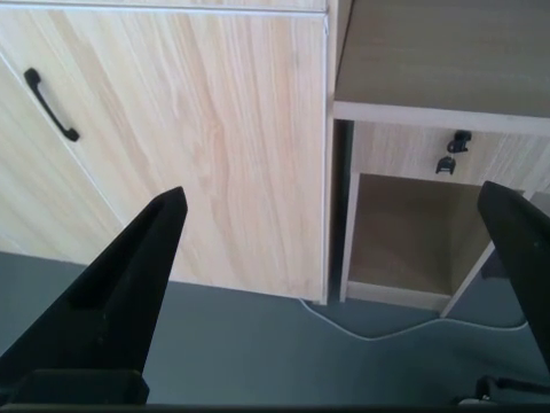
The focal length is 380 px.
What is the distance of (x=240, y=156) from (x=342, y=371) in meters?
0.639

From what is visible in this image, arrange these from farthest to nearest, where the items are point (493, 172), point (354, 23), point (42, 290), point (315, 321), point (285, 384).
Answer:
point (42, 290)
point (315, 321)
point (285, 384)
point (354, 23)
point (493, 172)

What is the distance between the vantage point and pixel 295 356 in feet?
3.183

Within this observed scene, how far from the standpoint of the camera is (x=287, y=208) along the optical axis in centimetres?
68.2

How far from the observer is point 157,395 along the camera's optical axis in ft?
3.073

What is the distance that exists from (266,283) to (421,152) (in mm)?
536

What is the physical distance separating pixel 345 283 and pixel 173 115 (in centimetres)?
60.5

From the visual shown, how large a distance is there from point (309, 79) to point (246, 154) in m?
0.169

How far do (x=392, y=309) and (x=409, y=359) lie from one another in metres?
0.138

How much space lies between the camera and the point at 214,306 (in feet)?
3.510

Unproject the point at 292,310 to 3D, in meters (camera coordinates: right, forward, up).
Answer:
(0.050, 1.046, -0.289)

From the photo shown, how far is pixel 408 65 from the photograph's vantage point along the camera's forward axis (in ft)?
1.715

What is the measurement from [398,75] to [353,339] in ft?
2.338

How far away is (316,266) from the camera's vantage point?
82.8 centimetres

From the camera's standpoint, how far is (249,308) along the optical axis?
3.478ft

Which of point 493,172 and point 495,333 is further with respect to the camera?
point 495,333

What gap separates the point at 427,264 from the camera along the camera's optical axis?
37.82 inches

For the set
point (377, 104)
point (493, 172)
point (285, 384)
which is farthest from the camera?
point (285, 384)

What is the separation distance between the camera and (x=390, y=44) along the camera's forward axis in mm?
558

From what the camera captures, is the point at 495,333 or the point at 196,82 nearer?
the point at 196,82

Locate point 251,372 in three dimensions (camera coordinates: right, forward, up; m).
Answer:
(-0.058, 0.954, -0.419)

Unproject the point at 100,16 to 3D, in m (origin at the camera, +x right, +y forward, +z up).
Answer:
(-0.205, 0.460, 0.223)

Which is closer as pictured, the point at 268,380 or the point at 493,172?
the point at 493,172
